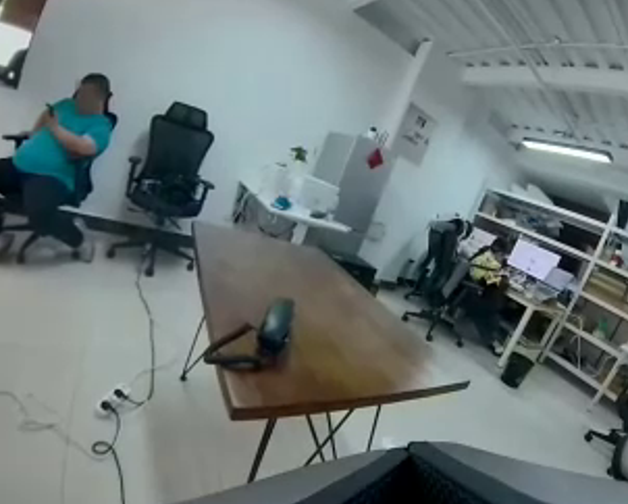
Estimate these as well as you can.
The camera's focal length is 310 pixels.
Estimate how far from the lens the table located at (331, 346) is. Roughly 2.2 ft
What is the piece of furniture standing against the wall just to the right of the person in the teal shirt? a black office chair
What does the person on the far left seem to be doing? They are sitting in a chair and appear to be looking at a phone held in their hands.
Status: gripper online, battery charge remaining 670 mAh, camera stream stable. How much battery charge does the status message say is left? 670 mAh
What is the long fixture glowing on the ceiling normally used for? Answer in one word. lighting
